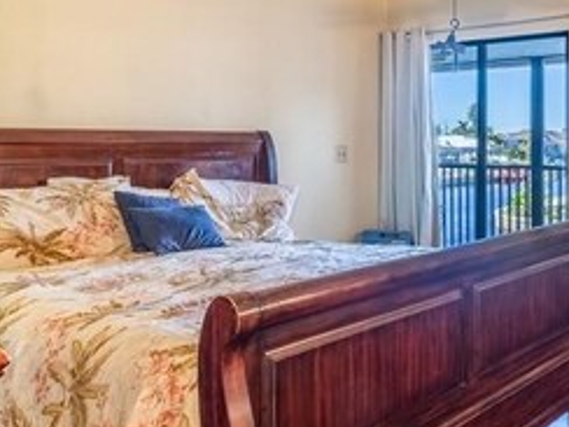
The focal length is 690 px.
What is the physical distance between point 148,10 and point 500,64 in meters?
2.55

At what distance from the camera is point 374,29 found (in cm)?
562

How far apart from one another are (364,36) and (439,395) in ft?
12.6

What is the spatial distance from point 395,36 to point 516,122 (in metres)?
1.18

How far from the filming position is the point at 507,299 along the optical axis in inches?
103

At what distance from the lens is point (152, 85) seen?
437 centimetres

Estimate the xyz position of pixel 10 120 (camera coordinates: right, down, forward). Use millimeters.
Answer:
(-1309, -484, 3859)

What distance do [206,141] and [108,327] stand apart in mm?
2454

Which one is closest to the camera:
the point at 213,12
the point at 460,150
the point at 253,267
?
the point at 253,267

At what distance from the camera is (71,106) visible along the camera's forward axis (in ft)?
13.3

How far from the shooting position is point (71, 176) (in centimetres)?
393

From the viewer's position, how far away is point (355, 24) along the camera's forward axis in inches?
216

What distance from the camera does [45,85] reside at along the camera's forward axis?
397 cm

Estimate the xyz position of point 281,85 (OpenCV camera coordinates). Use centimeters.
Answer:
(0, -92, 504)

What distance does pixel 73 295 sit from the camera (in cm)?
262

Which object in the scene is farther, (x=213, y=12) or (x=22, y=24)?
(x=213, y=12)

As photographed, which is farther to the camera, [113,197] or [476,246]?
[113,197]

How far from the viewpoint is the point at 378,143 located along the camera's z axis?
5614 millimetres

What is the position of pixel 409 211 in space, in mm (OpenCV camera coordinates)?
(989, -20, 5378)

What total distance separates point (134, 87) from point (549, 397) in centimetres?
287

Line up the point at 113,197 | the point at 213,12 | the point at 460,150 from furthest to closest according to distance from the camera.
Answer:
the point at 460,150
the point at 213,12
the point at 113,197

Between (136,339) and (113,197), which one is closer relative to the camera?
(136,339)

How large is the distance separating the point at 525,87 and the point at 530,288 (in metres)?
2.68
